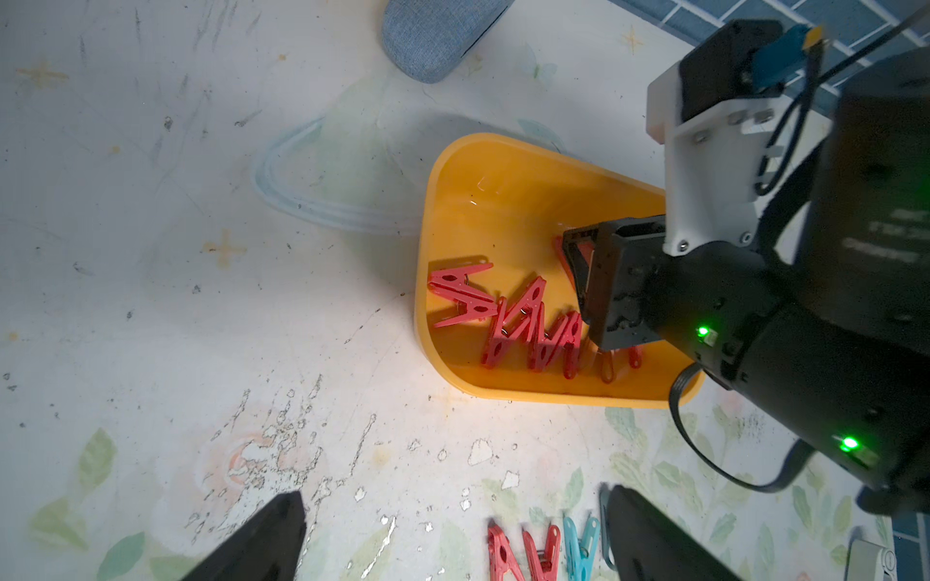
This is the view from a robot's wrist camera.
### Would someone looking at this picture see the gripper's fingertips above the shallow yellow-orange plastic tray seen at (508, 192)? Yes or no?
no

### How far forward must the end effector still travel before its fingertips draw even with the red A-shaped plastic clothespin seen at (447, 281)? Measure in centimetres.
17.3 cm

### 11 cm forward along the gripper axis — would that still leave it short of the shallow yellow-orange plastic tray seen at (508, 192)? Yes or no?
yes

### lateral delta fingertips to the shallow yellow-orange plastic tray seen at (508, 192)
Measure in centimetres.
4.4 cm to the right

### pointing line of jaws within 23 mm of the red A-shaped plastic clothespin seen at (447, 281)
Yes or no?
yes

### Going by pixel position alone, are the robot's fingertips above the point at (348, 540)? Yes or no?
yes

